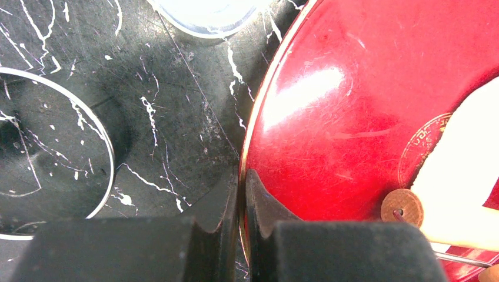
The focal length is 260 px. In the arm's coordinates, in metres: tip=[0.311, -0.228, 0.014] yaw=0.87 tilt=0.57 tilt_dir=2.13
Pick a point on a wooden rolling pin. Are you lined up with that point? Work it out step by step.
Wooden rolling pin: at (441, 204)
Where the gripper would land: (240, 172)
Gap right in the picture ≈ 0.145 m
Gap up in the picture ≈ -0.036 m
Picture right, in the arm's axes = (cos(yaw), sin(yaw)) = (cos(0.87), sin(0.87)) = (0.645, 0.764)
Picture up, in the arm's axes = (-sin(yaw), cos(yaw)) = (-0.764, 0.645)
Move = gap right × picture right + gap up × picture up = 0.145 × (0.645, 0.764) + (-0.036) × (-0.764, 0.645) = (0.121, 0.088) m
New position = tip + move = (0.311, -0.228) + (0.121, 0.088) = (0.432, -0.140) m
Length of the move = √(0.121² + 0.088²) = 0.150 m
Lined up (within 0.02 m)? 0.150 ≥ 0.02, so no
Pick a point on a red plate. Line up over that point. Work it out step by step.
Red plate: at (380, 64)
Where the gripper would land: (240, 172)
Gap right in the picture ≈ 0.081 m
Gap up in the picture ≈ 0.061 m
Picture right, in the arm's axes = (cos(yaw), sin(yaw)) = (cos(0.87), sin(0.87)) = (0.645, 0.764)
Picture up, in the arm's axes = (-sin(yaw), cos(yaw)) = (-0.764, 0.645)
Move = gap right × picture right + gap up × picture up = 0.081 × (0.645, 0.764) + 0.061 × (-0.764, 0.645) = (0.006, 0.101) m
New position = tip + move = (0.311, -0.228) + (0.006, 0.101) = (0.317, -0.127) m
Length of the move = √(0.006² + 0.101²) = 0.101 m
Lined up already (within 0.02 m)? 0.101 ≥ 0.02, so no
